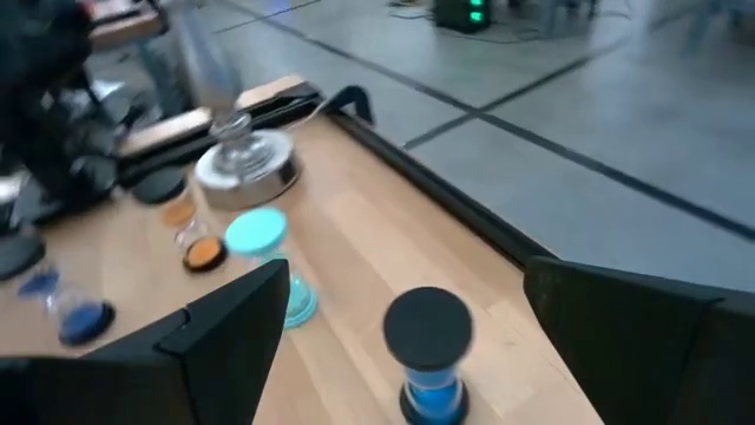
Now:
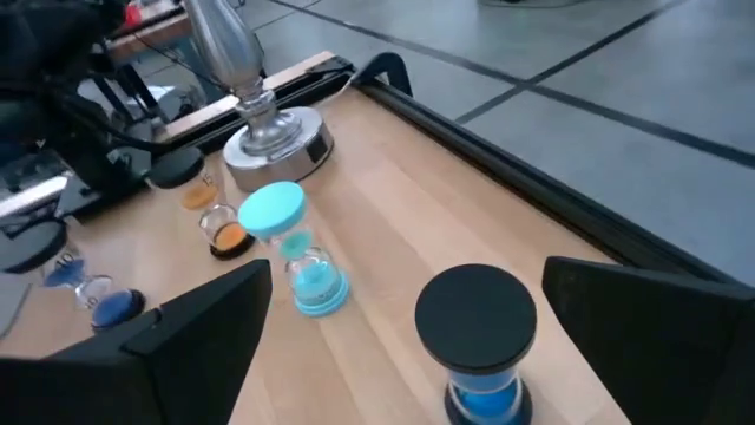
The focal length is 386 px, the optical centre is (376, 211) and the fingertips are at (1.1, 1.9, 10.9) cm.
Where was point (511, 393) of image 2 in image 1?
[453, 391]
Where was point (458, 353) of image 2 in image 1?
[417, 353]
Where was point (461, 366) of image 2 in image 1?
[418, 365]
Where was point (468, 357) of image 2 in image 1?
[425, 356]
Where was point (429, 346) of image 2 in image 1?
[394, 349]
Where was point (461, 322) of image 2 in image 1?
[420, 332]
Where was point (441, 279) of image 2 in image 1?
[404, 298]
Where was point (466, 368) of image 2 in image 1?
[421, 367]
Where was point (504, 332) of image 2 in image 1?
[451, 339]
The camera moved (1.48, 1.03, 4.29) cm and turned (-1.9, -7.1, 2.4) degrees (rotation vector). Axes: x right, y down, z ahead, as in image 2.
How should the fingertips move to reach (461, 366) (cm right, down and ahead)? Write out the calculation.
Same point in image 1: (418, 365)
Lens distortion: small, but the parallax is too slight for a reliable depth
Depth by eye ≈ 13.6 cm
Right of the camera = (x - centre x) · depth / focal length = (461 - 376) · 13.6 / 386 = 3.0 cm
Down from the camera = (y - centre y) · depth / focal length = (366 - 211) · 13.6 / 386 = 5.5 cm
From the fingertips = (right, down, depth) - fingertips = (3.0, 5.5, 13.6) - (1.1, 1.9, 10.9) = (1.9, 3.6, 2.7) cm
Is that point where the fingertips would close? no
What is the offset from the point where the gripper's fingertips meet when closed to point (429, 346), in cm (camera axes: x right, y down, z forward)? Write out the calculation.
Same point in image 1: (394, 349)
Lens distortion: small
Corrected for the turn = (394, 349) rotated by (1.9, 7.1, -2.4) degrees = (448, 335)
Shift in x = 448 - 429 = 19 px
Pixels from centre = 448 - 376 = 72 px
Depth = (focal length · move right - pixels from centre · move ahead) / shift = (386 · 1.48 - 72 · 4.29) / 19 = (571.28 - 308.88) / 19 = 262.4 / 19 = 13.8 cm
Right of the camera = (x - centre x) · depth / focal length = (429 - 376) · 13.8 / 386 = 1.9 cm
Down from the camera = (y - centre y) · depth / focal length = (346 - 211) · 13.8 / 386 = 4.8 cm
From the fingertips = (right, down, depth) - fingertips = (1.9, 4.8, 13.8) - (1.1, 1.9, 10.9) = (0.8, 2.9, 2.9) cm
Is that point where the fingertips would close? no
